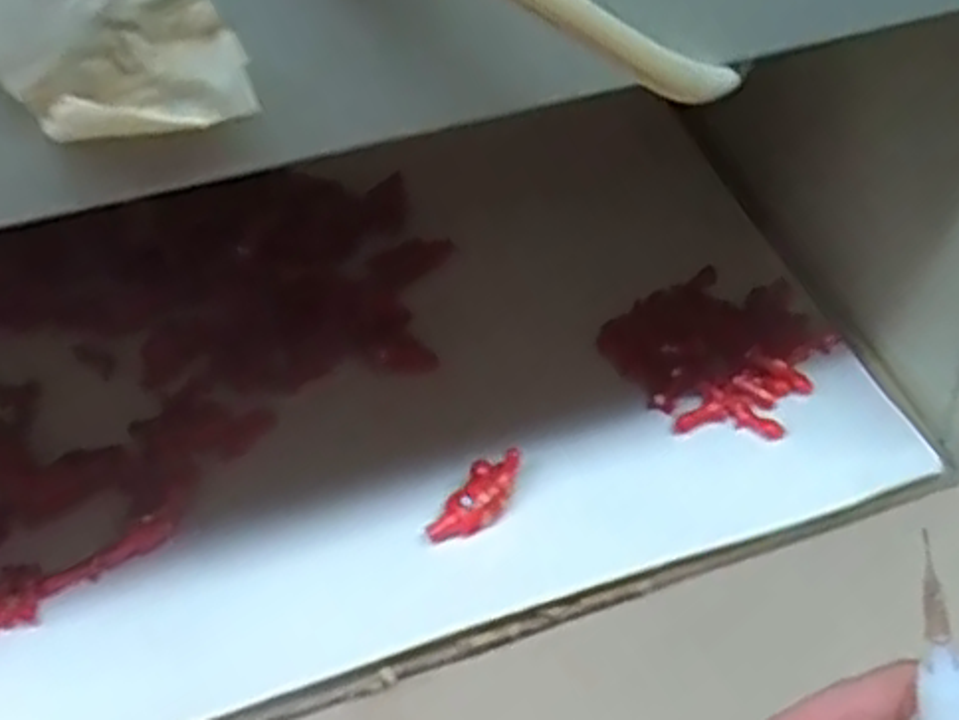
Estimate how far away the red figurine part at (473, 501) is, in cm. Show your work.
Edges: (512, 447), (441, 543)
Physical size: about 4.4 cm
Apparent size = sqrt((512 - 441)^2 + (543 - 447)^2) = 119 px
Focal length: about 1110 px
Depth = focal length * physical size / apparent size = 1110 * 4.4 / 119 = 41.0 cm
